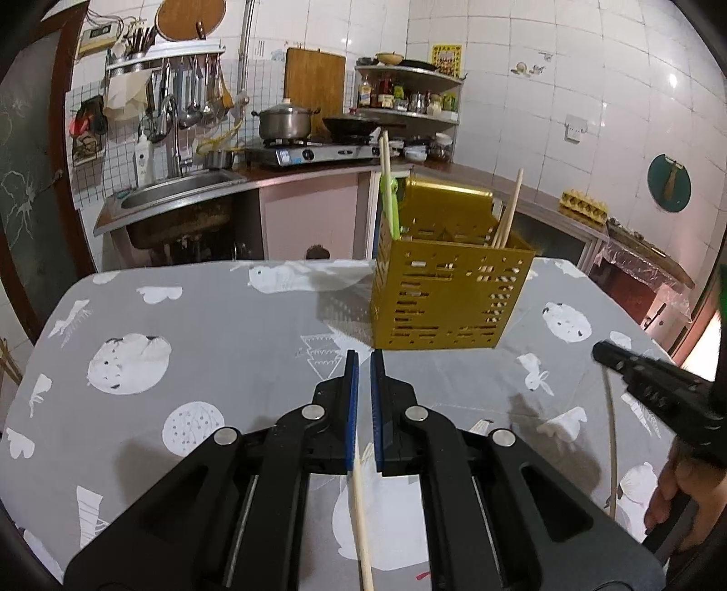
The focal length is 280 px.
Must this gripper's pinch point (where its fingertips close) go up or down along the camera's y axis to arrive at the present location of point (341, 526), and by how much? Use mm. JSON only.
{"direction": "down", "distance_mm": 130}

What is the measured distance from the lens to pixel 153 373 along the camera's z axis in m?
0.222

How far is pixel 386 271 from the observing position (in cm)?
25.1

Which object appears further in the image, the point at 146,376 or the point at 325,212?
the point at 325,212

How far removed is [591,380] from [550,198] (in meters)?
1.433

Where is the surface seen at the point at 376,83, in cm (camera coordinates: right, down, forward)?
(9.1, -140.8, 154.1)

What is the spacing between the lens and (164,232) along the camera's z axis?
787 mm

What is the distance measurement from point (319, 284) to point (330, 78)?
1662mm

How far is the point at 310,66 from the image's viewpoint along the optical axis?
125.3 centimetres

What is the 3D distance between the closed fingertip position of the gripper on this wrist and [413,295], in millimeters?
142

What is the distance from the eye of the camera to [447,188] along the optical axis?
27.9 cm

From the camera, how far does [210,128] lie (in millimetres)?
1067

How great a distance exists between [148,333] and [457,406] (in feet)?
1.156

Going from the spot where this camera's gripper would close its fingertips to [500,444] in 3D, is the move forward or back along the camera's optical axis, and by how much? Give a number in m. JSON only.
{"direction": "back", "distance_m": 0.069}

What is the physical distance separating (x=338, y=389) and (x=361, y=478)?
13.7cm

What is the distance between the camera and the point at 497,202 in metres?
1.197

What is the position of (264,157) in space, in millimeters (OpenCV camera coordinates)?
(-416, -554, 1039)

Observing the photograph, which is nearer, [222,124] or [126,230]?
[126,230]

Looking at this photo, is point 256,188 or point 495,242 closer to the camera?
point 495,242

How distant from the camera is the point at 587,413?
0.719ft

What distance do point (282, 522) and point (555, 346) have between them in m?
0.390

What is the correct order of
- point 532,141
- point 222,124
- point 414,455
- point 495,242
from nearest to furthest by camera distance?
point 414,455
point 495,242
point 222,124
point 532,141

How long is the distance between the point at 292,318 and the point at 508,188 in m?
1.382

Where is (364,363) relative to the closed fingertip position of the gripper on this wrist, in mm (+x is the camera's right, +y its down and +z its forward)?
(1, 38, 143)

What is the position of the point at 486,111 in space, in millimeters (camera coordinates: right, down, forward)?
(831, -1208, 1488)

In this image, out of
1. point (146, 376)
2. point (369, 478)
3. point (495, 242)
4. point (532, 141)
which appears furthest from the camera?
point (532, 141)

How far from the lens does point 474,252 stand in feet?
0.779
